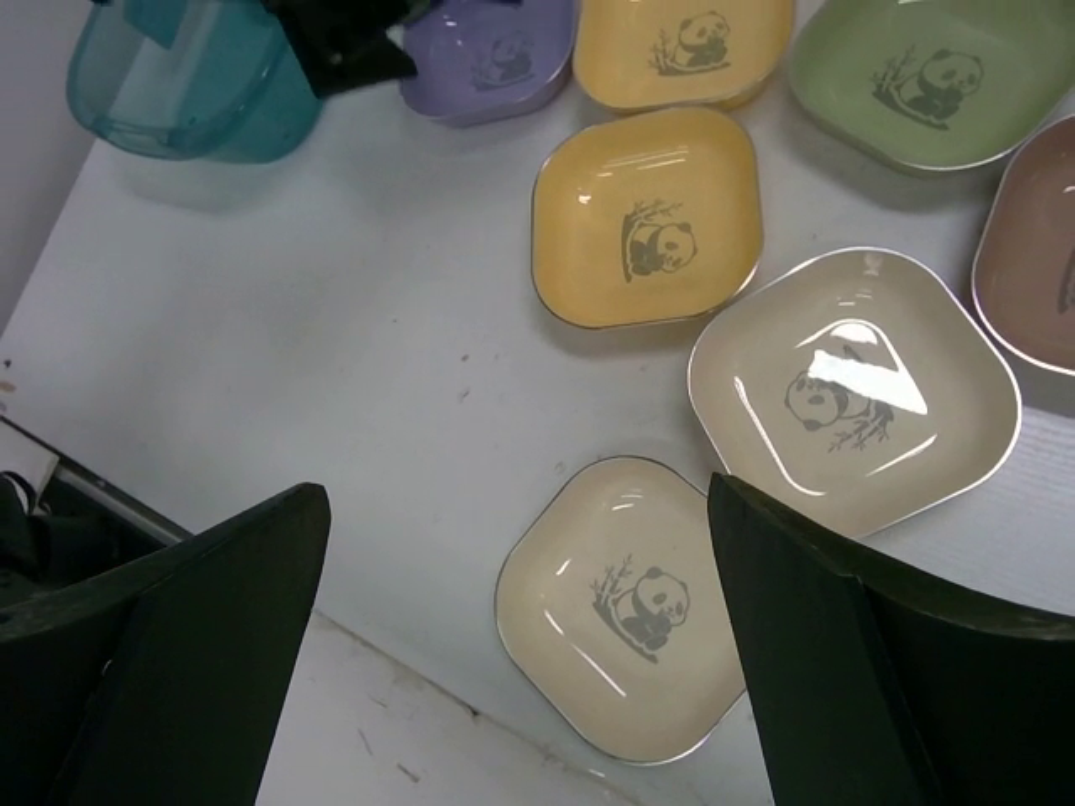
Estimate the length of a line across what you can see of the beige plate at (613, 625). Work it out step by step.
Actual size ≈ 17.0 cm
Edge pixels: (581, 470), (644, 763)
Size in pixels = sqrt((644 - 581)^2 + (763 - 470)^2) = 300 px
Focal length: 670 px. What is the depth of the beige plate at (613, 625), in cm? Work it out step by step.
Depth = focal length * actual size / size in pixels = 670 * 17.0 / 300 = 38.0 cm
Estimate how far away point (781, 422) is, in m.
0.382
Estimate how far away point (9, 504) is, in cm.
46.6
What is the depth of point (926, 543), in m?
0.344
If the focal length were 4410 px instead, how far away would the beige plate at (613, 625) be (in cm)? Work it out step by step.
Depth = focal length * actual size / size in pixels = 4410 * 17.0 / 300 = 249.9 cm
